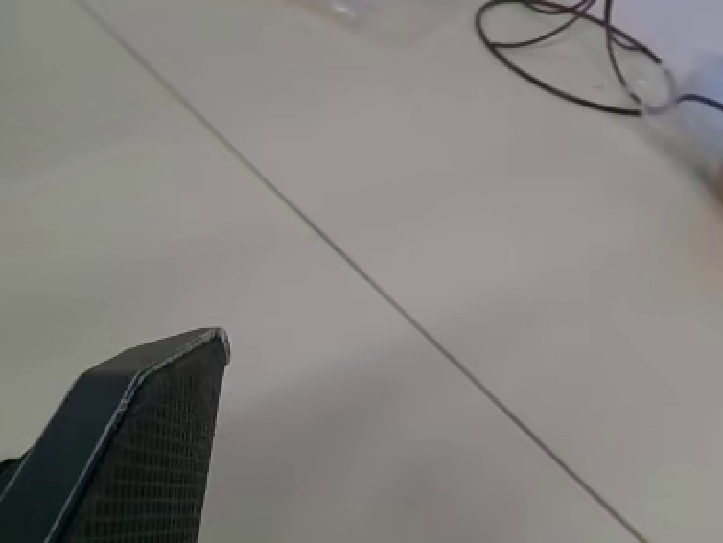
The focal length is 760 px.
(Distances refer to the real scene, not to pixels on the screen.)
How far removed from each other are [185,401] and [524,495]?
202 mm

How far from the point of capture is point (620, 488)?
27.5cm

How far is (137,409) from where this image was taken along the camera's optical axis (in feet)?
0.240

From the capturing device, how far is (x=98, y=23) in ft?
1.446

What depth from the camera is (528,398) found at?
0.978ft

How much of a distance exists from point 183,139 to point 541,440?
0.225 meters

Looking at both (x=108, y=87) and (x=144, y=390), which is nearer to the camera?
(x=144, y=390)

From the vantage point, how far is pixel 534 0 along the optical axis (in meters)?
0.579

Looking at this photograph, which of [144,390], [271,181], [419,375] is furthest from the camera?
[271,181]

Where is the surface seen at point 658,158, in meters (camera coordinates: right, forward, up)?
(0.189, 0.481, 0.072)

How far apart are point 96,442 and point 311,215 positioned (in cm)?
29.3

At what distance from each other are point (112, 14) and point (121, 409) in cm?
42.6

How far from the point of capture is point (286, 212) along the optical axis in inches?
14.02

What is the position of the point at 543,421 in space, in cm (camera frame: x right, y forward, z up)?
(7.1, 29.1, -5.8)

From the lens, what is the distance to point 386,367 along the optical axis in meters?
0.294

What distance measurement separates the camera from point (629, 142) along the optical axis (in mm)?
487

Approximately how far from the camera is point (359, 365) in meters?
0.291

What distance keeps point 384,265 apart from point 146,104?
15.6cm

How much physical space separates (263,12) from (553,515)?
1.193ft

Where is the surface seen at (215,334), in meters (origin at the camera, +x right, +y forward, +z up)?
(-0.019, 0.102, -0.009)

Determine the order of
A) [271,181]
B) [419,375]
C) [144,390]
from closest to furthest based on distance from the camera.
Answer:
[144,390] → [419,375] → [271,181]
